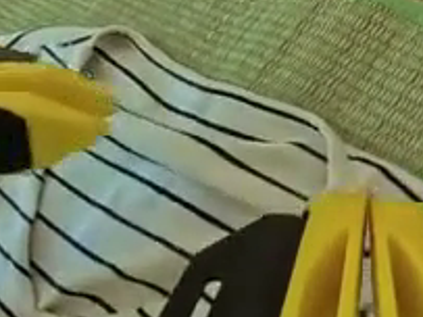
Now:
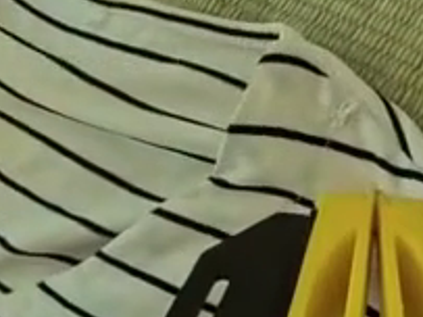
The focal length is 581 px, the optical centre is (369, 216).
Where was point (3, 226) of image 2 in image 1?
[114, 254]
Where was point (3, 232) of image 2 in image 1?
[114, 259]
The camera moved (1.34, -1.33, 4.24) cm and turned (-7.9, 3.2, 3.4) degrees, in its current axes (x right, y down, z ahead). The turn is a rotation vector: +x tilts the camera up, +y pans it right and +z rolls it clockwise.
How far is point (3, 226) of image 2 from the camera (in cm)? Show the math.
Match in image 1: (114, 254)
Lens distortion: too large to triangulate
Depth ≈ 20.1 cm
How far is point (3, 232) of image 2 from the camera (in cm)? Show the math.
Match in image 1: (114, 259)
Lens distortion: too large to triangulate
Depth ≈ 20.0 cm
